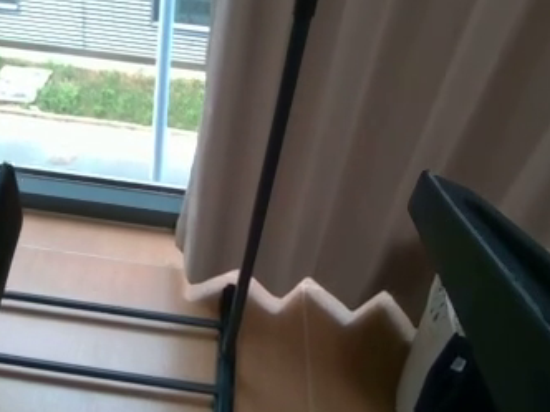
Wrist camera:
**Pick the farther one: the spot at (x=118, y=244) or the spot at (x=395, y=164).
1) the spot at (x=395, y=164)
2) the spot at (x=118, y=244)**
2)

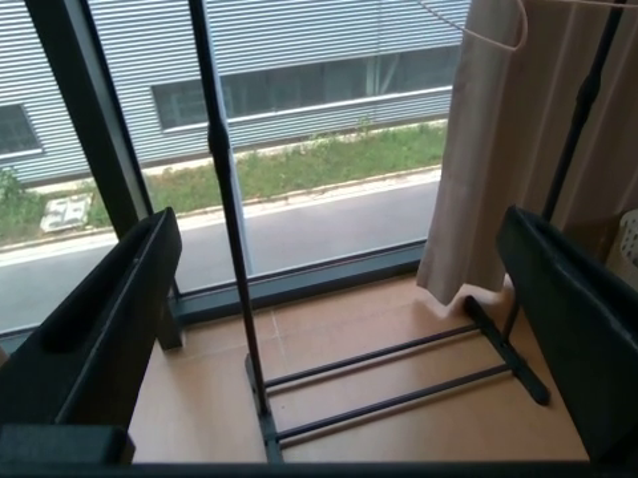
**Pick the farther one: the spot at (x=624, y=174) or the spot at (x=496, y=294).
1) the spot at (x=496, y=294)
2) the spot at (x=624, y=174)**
1)

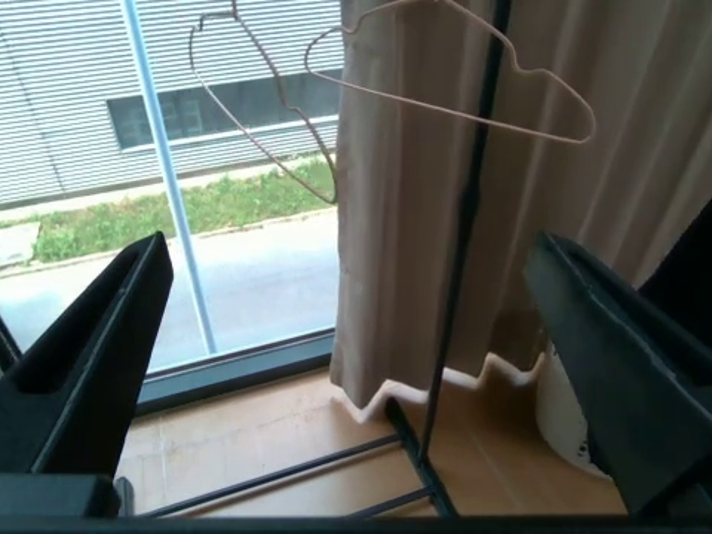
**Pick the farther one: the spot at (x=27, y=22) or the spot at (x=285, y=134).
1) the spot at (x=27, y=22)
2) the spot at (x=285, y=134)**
2)

